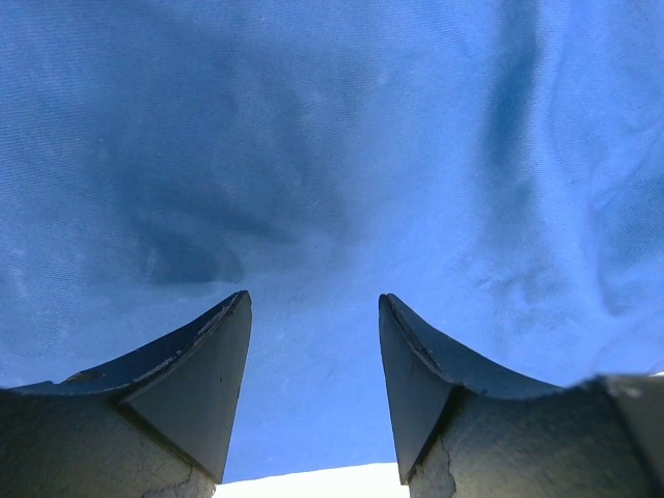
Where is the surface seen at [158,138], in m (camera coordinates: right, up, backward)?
(-0.048, 0.032, -0.114)

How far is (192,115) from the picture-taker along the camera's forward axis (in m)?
0.11

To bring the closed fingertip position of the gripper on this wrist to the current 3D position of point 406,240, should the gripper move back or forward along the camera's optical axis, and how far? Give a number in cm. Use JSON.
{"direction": "forward", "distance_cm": 2.6}

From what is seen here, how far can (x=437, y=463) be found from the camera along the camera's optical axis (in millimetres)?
71

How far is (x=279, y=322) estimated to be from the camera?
7.15 inches

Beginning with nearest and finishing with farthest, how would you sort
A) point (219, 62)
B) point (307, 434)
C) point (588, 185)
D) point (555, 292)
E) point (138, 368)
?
point (138, 368) → point (219, 62) → point (588, 185) → point (555, 292) → point (307, 434)

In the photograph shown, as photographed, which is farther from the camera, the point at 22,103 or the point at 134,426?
the point at 22,103

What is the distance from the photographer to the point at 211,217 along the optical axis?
0.447ft

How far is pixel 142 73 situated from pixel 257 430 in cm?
19.5

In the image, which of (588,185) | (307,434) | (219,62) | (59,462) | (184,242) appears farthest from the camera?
(307,434)

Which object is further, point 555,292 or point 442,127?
point 555,292

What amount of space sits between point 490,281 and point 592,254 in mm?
45

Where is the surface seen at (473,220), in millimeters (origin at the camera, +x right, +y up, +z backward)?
(62, 14, -175)

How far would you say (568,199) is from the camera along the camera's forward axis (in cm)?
16.2

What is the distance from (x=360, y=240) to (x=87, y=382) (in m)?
0.12

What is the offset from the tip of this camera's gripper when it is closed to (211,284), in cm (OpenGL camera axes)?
(-4.0, 0.5, -0.5)

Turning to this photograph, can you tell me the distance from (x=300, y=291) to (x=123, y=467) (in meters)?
0.11

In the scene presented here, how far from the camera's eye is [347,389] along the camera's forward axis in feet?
0.78

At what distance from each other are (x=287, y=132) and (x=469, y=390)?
9.6 cm

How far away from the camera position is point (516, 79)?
0.14 meters

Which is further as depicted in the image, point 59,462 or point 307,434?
point 307,434

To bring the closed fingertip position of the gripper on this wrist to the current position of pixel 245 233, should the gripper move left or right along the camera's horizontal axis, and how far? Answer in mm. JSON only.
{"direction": "left", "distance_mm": 25}

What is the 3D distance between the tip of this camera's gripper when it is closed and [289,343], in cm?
5.3

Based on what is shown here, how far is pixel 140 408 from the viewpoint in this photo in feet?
0.21

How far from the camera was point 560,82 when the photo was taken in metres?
0.14

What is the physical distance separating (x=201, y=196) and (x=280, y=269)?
0.04 metres

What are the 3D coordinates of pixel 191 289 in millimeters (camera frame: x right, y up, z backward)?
(-52, -14, -153)
